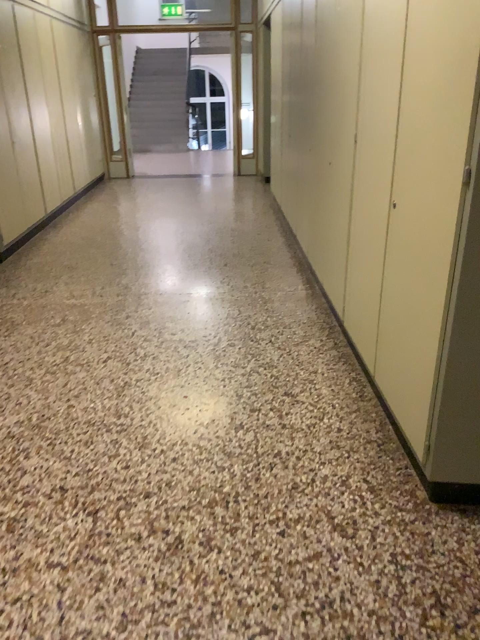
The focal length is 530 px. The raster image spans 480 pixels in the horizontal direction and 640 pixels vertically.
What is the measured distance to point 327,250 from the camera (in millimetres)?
3389

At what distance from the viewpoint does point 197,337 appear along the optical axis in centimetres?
326

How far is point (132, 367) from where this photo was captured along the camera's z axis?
2924 millimetres

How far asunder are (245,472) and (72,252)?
3.48 m

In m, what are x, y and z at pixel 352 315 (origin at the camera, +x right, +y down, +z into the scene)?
(0.61, 0.01, 2.86)

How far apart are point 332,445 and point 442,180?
1173mm

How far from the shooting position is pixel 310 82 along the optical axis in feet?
12.6

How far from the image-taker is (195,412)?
2510mm

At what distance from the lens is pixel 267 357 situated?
3.00 m

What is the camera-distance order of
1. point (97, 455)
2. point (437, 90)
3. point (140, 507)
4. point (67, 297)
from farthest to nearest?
1. point (67, 297)
2. point (97, 455)
3. point (140, 507)
4. point (437, 90)

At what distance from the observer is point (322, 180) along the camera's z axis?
3.49 meters

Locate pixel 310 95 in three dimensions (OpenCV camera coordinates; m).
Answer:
(0.52, -1.58, 3.85)

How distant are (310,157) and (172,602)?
3183 mm

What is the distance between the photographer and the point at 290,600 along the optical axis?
1572mm

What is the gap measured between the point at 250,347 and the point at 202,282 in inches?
45.9

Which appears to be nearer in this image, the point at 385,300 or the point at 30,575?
the point at 30,575

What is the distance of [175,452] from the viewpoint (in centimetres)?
223

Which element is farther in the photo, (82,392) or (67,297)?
(67,297)

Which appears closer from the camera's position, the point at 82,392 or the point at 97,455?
the point at 97,455

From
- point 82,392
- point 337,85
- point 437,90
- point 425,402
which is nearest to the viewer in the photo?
point 437,90

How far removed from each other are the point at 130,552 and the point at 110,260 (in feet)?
10.9

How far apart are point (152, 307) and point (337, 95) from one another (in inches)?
71.5

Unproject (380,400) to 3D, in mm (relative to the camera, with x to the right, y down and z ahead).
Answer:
(663, 409, 2492)
